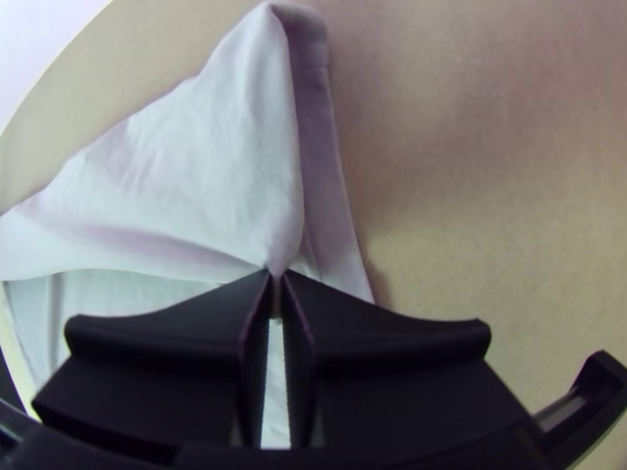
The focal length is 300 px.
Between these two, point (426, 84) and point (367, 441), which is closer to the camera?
point (367, 441)

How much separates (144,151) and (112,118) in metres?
0.063

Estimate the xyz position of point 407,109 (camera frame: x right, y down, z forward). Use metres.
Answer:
(0.043, -0.053, 0.118)

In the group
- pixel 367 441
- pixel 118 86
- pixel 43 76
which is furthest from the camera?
pixel 43 76

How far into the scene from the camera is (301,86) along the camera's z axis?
12.5 centimetres

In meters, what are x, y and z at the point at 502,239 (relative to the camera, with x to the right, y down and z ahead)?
(0.083, 0.005, 0.112)

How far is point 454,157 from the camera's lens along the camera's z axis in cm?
11.5

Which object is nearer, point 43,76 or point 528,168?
point 528,168

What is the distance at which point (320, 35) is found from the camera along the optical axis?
0.403 feet

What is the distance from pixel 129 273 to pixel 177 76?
0.436 ft

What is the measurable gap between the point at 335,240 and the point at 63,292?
10.58 inches

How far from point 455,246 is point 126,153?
0.190 metres

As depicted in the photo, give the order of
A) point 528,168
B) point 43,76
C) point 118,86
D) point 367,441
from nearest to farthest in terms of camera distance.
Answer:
point 367,441
point 528,168
point 118,86
point 43,76

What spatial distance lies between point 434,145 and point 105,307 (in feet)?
0.807

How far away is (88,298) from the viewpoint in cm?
19.8

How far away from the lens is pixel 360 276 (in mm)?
132

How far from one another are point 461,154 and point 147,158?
165 millimetres

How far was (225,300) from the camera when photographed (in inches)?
2.71

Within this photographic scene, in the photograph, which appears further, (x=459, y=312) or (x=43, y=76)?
(x=43, y=76)

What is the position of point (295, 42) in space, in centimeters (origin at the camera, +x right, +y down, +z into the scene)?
(-0.6, -9.1, 12.1)

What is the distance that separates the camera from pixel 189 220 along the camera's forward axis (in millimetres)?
143

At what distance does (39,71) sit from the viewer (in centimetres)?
21.7

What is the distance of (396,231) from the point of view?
0.126 metres
